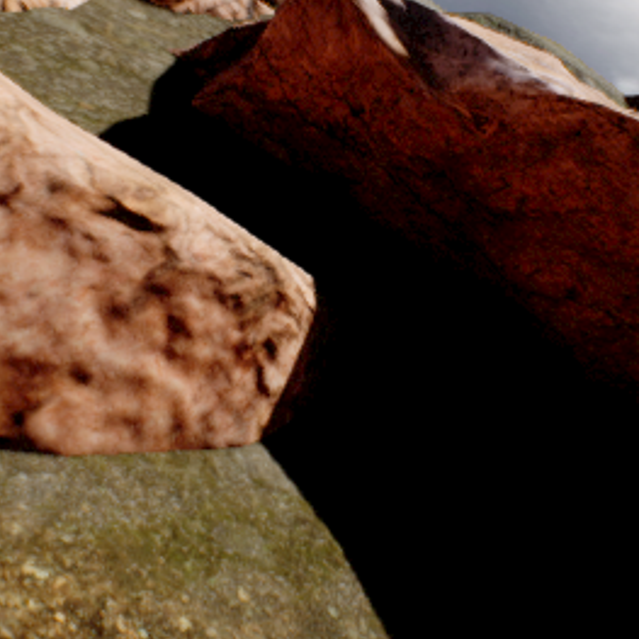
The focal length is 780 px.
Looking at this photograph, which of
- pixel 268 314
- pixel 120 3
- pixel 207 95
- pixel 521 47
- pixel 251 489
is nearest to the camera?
pixel 251 489

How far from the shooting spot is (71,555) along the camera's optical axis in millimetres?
9476

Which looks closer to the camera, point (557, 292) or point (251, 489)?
point (251, 489)

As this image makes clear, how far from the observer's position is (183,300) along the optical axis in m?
11.9

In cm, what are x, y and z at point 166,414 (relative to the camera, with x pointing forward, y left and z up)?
(1145, 209, -122)

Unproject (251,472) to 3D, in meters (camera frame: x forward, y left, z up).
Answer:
(11.72, 0.92, -2.07)

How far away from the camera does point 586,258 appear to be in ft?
57.5

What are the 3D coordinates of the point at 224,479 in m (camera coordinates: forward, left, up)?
(11.39, 1.26, -2.10)

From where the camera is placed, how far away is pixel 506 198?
17.7m

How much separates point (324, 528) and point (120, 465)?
9.57ft

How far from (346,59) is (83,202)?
986cm

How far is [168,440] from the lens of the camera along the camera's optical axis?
11398mm

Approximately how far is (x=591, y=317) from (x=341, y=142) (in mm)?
7817

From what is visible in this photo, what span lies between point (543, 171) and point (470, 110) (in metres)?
2.19

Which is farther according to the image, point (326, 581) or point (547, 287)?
point (547, 287)

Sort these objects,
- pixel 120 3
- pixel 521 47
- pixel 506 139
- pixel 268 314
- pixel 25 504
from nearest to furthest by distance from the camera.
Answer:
pixel 25 504 < pixel 268 314 < pixel 506 139 < pixel 521 47 < pixel 120 3

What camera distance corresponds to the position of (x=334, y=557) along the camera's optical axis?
11.1 metres

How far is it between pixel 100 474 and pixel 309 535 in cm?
289

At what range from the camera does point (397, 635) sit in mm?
10564

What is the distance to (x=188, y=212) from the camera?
40.9 feet

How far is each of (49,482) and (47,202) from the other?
146 inches

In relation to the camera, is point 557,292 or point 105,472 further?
point 557,292

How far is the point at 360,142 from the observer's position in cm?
1999
